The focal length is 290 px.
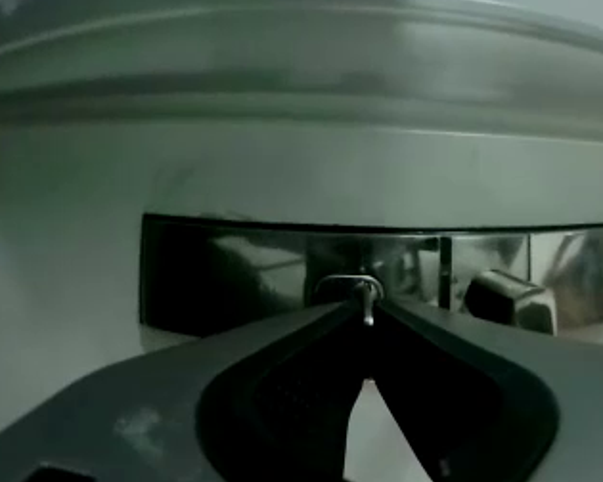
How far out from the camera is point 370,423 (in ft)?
0.56

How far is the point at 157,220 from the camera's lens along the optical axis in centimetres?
16.9

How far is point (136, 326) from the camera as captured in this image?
18.9 cm

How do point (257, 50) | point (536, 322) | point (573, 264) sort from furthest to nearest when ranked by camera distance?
point (257, 50) → point (573, 264) → point (536, 322)

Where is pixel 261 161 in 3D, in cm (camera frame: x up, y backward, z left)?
(4.5, -16.4, 2.4)

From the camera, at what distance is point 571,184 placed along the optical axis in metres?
0.14

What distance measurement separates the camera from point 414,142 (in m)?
0.15

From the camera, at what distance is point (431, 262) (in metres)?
0.14

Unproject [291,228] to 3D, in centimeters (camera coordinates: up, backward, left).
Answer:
(0.6, -15.6, 0.5)

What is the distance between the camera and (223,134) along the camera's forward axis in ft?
0.55

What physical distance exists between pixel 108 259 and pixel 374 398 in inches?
7.40

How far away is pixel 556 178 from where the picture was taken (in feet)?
0.45

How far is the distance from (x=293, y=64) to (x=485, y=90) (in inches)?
5.12

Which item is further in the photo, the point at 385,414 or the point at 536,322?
the point at 385,414

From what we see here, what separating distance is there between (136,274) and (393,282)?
15.4 centimetres

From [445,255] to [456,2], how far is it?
0.18 metres

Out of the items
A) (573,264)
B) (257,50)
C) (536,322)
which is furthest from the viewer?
(257,50)

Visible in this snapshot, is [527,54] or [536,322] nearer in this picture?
[536,322]

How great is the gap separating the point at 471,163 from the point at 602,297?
13.0 cm

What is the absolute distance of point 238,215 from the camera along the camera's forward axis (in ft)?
0.54

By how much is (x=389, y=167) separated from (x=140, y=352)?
0.647 feet

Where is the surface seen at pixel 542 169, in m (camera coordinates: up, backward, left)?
(0.037, -0.139, -0.149)

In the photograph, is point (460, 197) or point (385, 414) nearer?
point (460, 197)
